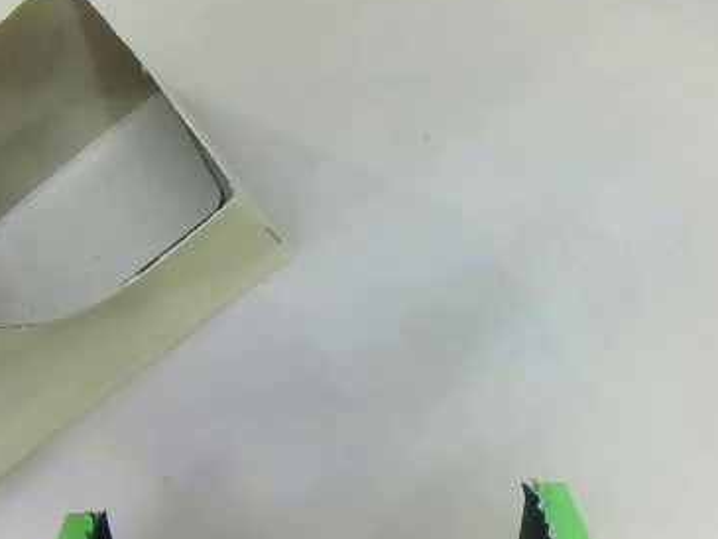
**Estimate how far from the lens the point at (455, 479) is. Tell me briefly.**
Roughly 23.2 cm from the viewpoint.

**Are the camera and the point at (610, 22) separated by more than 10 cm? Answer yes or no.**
yes

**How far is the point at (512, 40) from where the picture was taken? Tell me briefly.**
Approximately 25.6 cm.

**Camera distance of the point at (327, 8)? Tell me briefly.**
Approximately 26.3 cm.

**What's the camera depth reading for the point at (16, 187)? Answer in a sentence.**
The point at (16, 187) sits about 24.7 cm away.

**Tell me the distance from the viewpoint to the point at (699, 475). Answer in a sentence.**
Its depth is about 22.5 cm.

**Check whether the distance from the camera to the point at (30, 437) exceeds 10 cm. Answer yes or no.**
yes

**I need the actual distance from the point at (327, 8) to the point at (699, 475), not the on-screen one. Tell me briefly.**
About 21.9 cm, straight-line.

